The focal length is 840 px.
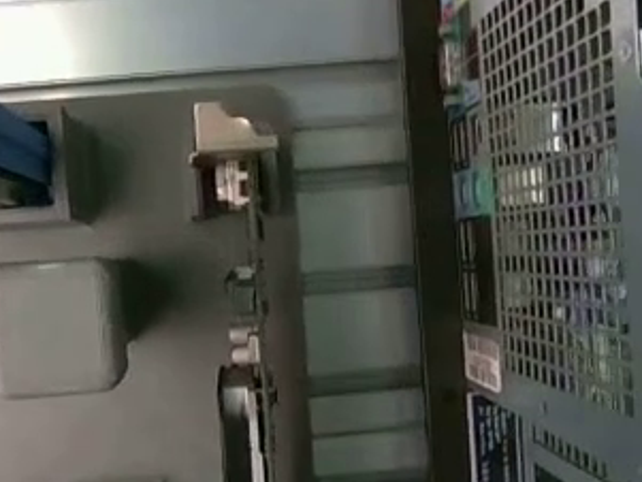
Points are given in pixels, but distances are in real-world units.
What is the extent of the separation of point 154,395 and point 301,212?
90 millimetres

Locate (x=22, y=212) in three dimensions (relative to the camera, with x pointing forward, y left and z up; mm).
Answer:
(269, 98, 10)

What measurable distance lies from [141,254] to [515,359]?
139 mm

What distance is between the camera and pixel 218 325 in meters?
0.315

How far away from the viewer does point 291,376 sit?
319 mm

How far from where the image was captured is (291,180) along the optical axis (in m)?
0.319

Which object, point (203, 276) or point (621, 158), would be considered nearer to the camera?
point (621, 158)

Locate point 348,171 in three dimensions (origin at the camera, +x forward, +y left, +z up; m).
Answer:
(0.324, -0.010, 0.026)

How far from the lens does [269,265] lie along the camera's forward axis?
0.317 meters

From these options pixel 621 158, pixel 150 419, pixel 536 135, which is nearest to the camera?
pixel 621 158

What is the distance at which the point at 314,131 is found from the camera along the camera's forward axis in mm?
323

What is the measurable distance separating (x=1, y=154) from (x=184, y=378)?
0.427 ft

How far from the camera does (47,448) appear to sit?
0.306 meters

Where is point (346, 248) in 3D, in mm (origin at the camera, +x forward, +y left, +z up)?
(324, -9, -3)

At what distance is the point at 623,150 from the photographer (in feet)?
0.614

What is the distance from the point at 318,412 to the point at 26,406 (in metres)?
0.111

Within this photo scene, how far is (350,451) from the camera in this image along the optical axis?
323 mm

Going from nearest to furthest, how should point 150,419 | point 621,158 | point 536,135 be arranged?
point 621,158, point 536,135, point 150,419

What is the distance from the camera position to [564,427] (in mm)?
229

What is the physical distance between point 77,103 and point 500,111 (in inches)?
5.97

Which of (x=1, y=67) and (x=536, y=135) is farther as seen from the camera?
(x=1, y=67)

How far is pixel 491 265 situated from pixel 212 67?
128 mm
